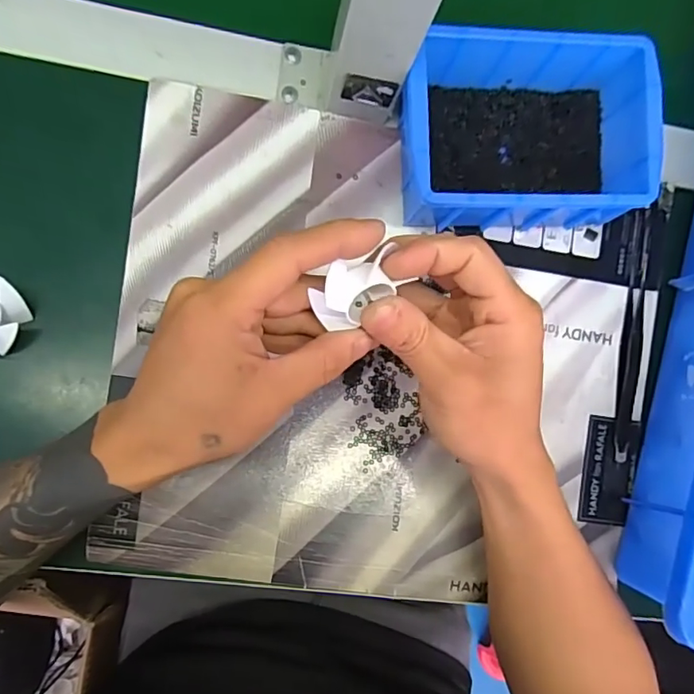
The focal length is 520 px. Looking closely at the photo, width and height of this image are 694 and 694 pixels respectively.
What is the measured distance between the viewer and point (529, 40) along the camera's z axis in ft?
1.070

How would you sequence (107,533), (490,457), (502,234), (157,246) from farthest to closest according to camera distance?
(502,234)
(157,246)
(107,533)
(490,457)

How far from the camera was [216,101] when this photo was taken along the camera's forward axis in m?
0.340

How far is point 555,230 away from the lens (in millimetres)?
370

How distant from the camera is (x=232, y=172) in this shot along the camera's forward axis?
0.338 m

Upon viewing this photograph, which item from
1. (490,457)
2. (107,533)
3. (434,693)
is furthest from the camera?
(434,693)

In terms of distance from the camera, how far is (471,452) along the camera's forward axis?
252 millimetres

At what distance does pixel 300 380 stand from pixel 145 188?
178 mm

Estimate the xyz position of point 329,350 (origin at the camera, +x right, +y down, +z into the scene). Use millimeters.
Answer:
(-8, 4, 235)

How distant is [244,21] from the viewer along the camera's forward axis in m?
0.747

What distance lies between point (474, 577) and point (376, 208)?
24.9 cm

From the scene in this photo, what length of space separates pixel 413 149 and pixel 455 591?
0.883ft

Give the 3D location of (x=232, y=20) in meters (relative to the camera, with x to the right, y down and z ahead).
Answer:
(-0.151, -0.410, 0.736)

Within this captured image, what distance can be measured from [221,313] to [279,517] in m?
0.159

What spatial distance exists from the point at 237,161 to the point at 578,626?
13.33 inches

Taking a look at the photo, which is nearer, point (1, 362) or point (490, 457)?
point (490, 457)

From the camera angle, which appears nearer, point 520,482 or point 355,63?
point 520,482

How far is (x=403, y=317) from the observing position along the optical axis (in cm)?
23.5

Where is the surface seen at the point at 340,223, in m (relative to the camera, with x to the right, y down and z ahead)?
(-0.003, -0.046, 0.214)

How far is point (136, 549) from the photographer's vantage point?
11.38 inches

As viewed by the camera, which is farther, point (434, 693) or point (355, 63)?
point (434, 693)

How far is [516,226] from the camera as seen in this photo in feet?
1.198

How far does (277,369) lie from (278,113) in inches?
7.79
